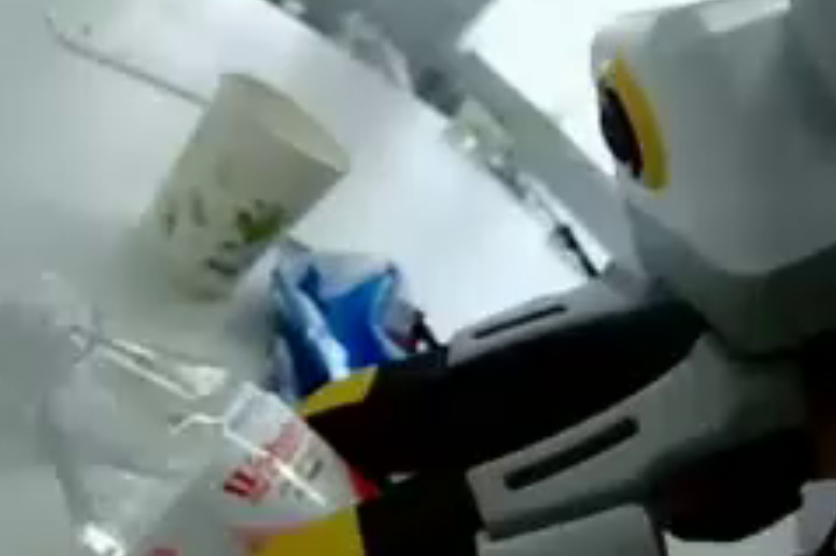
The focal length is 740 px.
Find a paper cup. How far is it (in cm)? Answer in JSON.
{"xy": [246, 180], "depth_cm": 28.4}
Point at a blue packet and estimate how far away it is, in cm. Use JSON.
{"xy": [334, 319], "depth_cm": 32.2}
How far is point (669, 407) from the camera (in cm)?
12.6
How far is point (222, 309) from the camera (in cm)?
32.2
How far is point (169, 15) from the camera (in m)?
0.679
